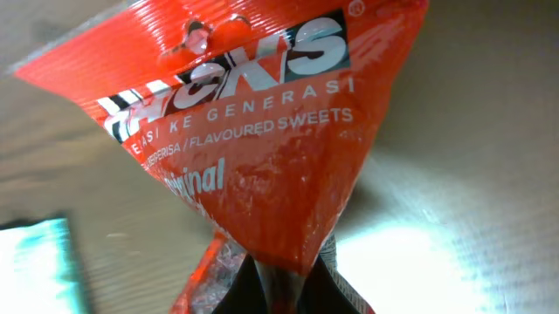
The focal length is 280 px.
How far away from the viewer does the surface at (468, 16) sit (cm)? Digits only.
11.4

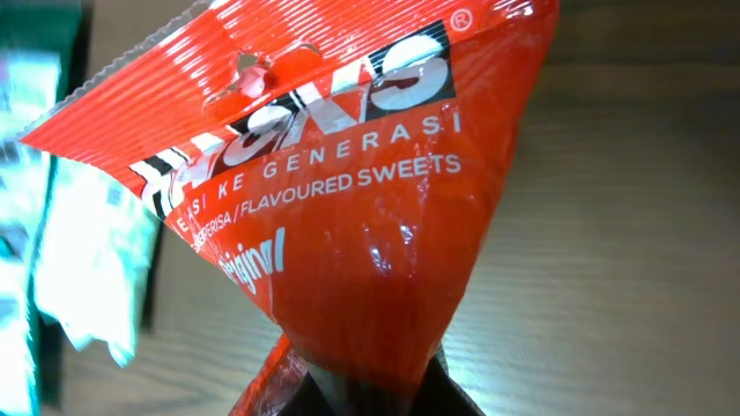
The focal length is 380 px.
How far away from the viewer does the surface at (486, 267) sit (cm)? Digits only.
19.7

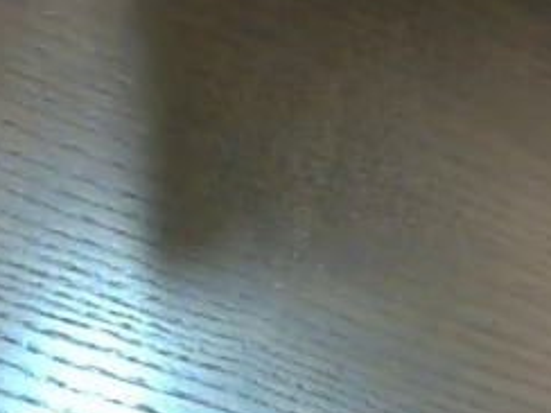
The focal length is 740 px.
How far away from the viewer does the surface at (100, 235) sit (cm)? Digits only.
17.3

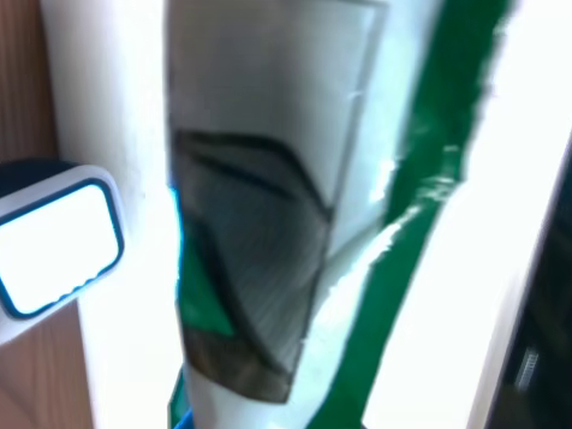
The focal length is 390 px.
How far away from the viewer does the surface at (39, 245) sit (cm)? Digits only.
21.8

